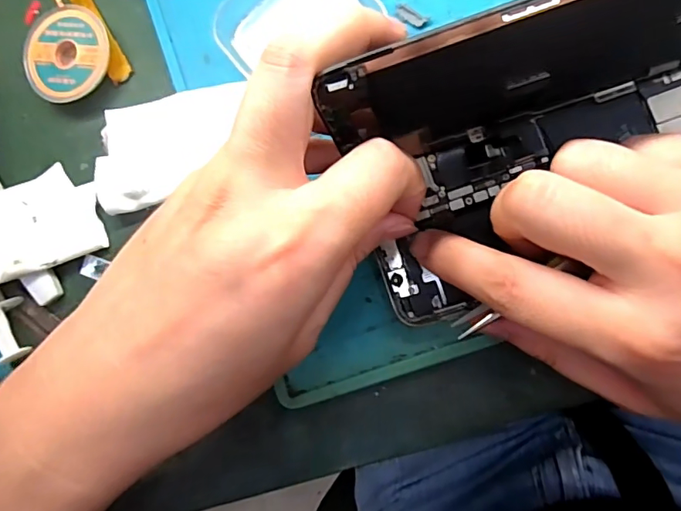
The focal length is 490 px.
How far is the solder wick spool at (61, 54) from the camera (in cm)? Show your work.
Opposite edges: (68, 4), (68, 104)
Real size ≈ 4.8 cm
Size in the image = 104 - 4 = 100 px
Distance from the camera = focal length · real size / size in the image = 490 · 4.8 / 100 = 23.5 cm
